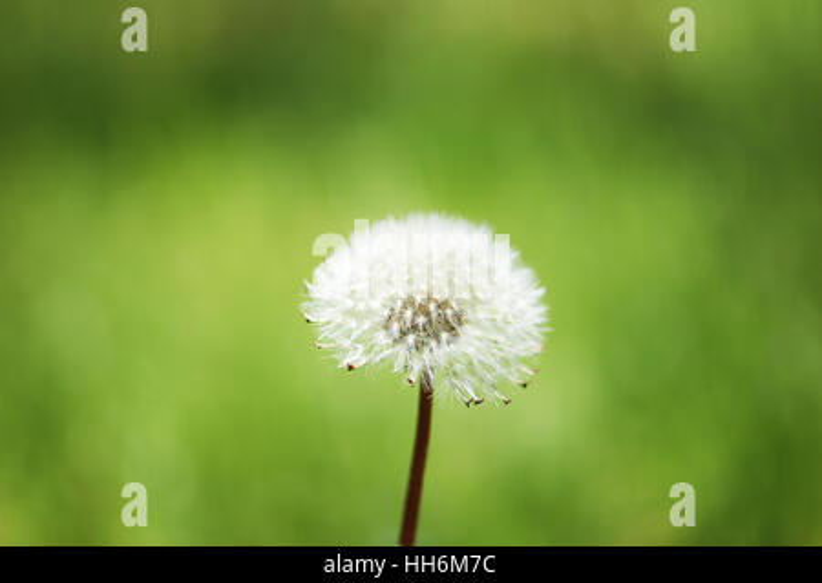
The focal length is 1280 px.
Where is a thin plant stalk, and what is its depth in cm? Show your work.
Position in the image: (417, 465)
Endpoints: (406, 545), (428, 375)
Apparent span = √((428 − 406)² + (545 − 375)²) = 171 px
Physical span ≈ 3.0 cm
Distance from the camera = focal length × physical span / apparent span = 1280 × 3.0 / 171 = 22.5 cm
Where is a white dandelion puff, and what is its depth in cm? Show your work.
Position in the image: (432, 306)
Endpoints: (313, 276), (543, 331)
Apparent span = √((543 − 313)² + (331 − 276)²) = 236 px
Physical span ≈ 4.3 cm
Distance from the camera = focal length × physical span / apparent span = 1280 × 4.3 / 236 = 23.3 cm
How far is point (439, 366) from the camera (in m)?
0.231
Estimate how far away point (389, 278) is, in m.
0.236
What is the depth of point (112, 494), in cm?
30.8
